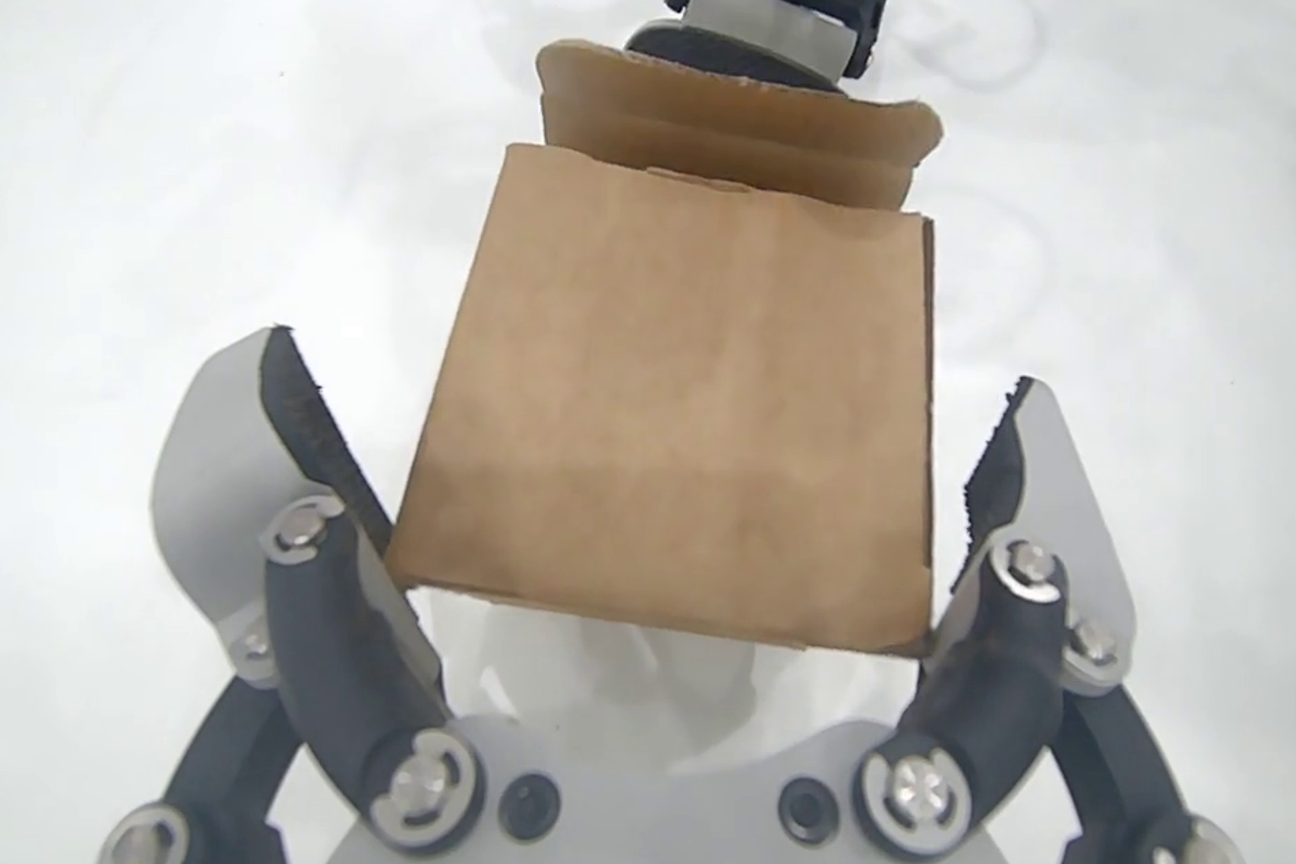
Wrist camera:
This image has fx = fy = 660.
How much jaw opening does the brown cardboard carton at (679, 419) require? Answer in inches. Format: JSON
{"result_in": 3.3}
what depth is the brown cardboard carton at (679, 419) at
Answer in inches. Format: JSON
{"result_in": 4.2}
